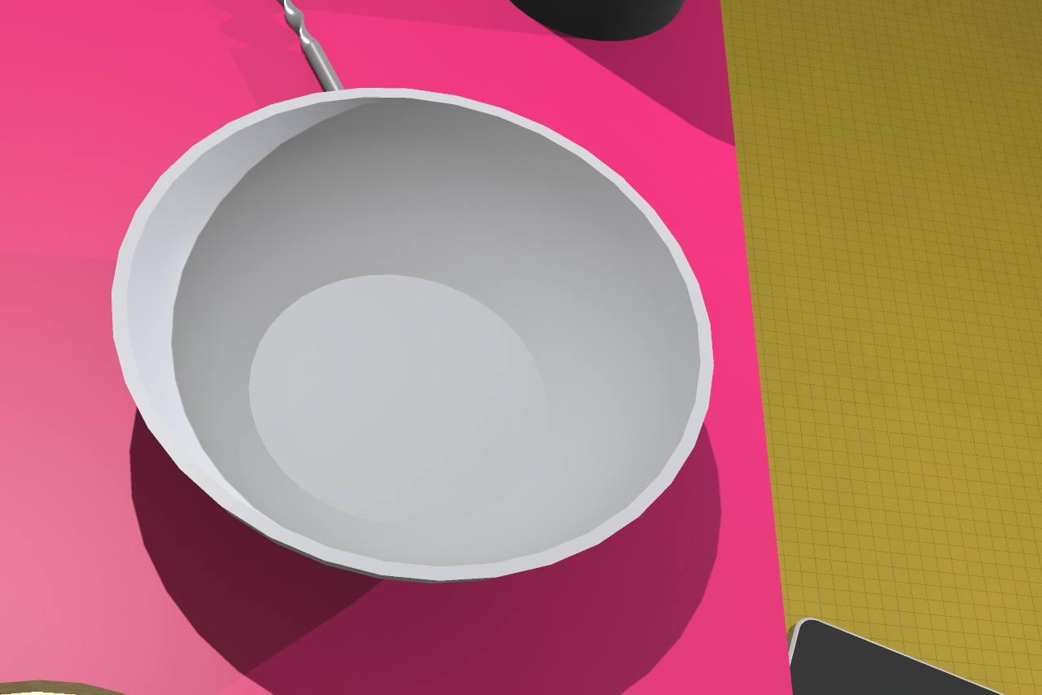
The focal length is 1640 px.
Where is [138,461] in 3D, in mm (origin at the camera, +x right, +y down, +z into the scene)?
(-83, 25, 355)

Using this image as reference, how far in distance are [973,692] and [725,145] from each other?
0.462m

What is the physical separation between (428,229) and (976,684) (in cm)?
52.9

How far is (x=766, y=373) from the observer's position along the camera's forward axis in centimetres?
91.5

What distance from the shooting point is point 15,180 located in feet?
1.285

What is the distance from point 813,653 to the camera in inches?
31.80

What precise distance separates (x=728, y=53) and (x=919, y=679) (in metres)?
0.439

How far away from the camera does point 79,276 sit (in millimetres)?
379

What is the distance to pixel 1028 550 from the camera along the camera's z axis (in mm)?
881

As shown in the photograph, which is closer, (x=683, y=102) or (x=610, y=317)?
(x=610, y=317)

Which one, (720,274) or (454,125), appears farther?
(720,274)

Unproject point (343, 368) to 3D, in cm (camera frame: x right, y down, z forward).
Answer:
(-4.0, 0.5, 37.5)

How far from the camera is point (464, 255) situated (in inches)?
15.54

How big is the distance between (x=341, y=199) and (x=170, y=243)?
48mm

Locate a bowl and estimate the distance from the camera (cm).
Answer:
[412,334], 38.4 cm

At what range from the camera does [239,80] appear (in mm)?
425

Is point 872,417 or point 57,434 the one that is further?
point 872,417

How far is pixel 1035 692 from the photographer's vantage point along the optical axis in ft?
2.725
